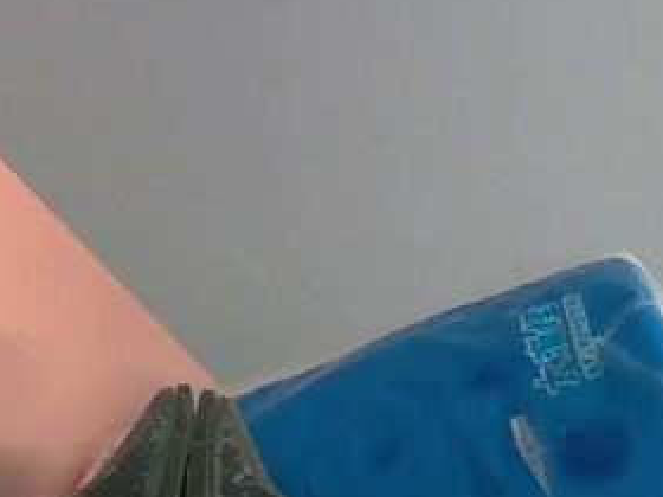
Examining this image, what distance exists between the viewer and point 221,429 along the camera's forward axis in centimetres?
12.1

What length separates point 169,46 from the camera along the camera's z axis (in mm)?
358

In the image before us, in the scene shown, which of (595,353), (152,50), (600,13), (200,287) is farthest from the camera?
(200,287)

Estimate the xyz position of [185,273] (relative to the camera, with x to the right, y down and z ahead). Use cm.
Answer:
(-7.5, 1.3, 51.8)

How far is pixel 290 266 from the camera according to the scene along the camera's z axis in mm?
546

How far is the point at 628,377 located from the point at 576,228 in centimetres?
49.3

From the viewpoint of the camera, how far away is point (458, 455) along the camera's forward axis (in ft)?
0.461

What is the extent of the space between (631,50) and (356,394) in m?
0.347

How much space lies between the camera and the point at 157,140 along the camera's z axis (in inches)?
16.05

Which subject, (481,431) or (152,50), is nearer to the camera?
(481,431)

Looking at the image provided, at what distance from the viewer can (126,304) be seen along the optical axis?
224 mm

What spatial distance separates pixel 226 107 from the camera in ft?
1.317

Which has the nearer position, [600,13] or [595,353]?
[595,353]

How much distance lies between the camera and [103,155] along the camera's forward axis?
1.330 feet

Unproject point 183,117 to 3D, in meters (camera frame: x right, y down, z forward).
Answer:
(-0.058, -0.051, 0.397)

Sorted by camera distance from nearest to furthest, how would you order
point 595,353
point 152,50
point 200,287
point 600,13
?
point 595,353 → point 152,50 → point 600,13 → point 200,287

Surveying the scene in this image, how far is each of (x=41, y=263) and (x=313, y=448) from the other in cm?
7.5

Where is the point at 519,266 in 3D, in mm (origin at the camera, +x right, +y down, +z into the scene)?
(113, 12, 639)

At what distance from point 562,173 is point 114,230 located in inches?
9.28

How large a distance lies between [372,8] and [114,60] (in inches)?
3.75

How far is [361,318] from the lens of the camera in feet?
2.107

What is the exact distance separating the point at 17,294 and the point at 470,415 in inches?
3.52

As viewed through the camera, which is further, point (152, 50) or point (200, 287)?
point (200, 287)
